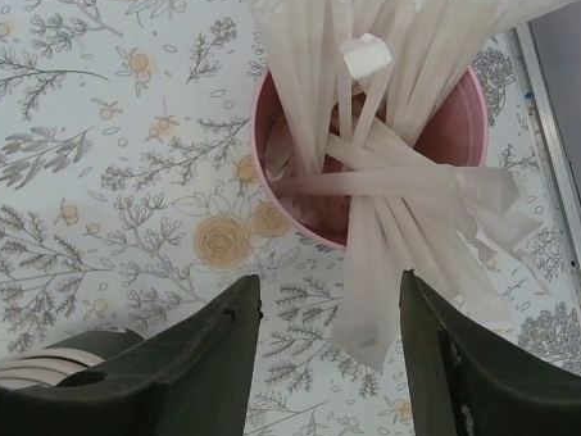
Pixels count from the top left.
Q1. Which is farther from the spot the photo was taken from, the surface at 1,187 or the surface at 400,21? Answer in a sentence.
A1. The surface at 1,187 is further.

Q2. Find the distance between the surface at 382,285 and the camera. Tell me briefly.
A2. Estimated at 18 cm.

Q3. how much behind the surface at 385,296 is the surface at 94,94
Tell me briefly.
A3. About 19 cm.

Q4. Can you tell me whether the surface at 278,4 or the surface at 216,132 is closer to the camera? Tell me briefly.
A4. The surface at 278,4, by the look of it.

